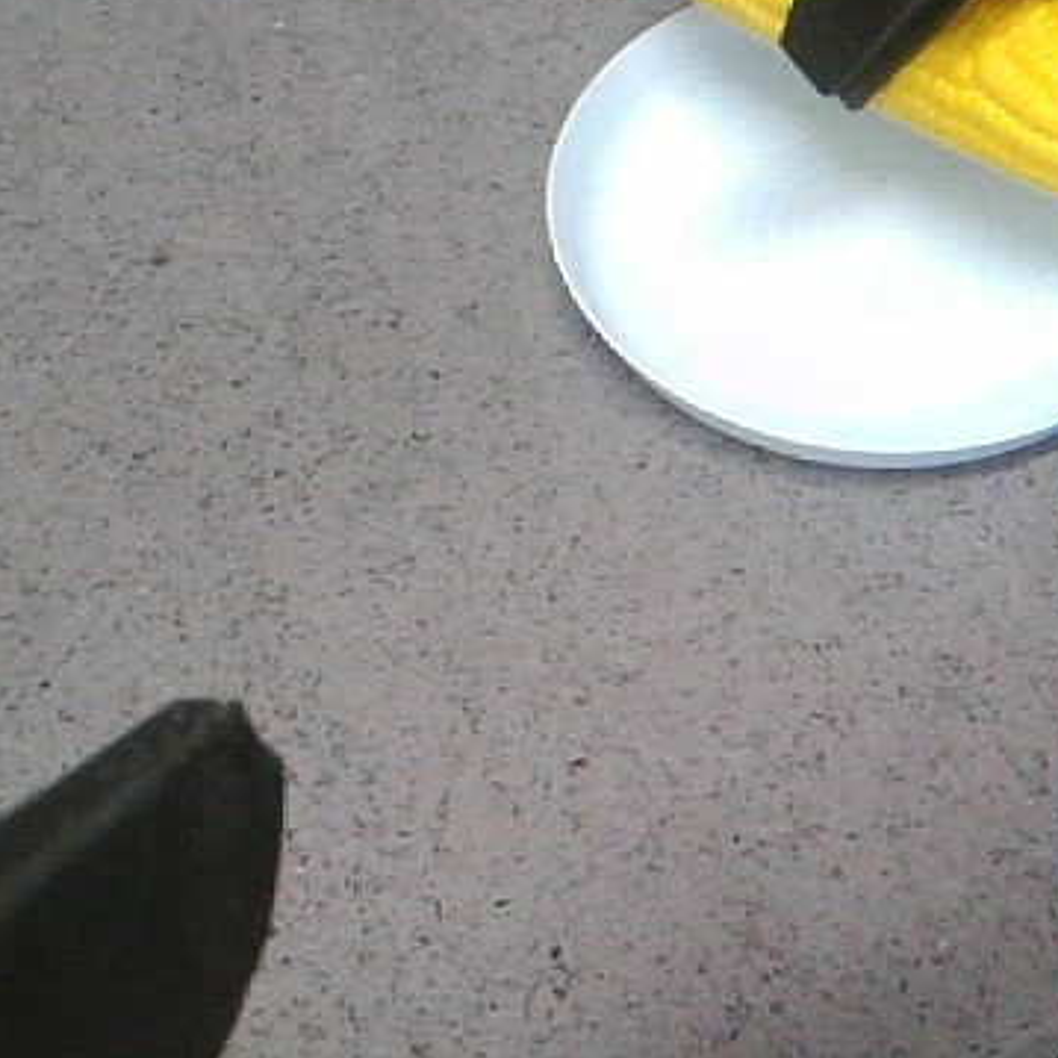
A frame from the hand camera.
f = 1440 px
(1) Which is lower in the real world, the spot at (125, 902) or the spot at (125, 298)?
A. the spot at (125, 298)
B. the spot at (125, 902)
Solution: A
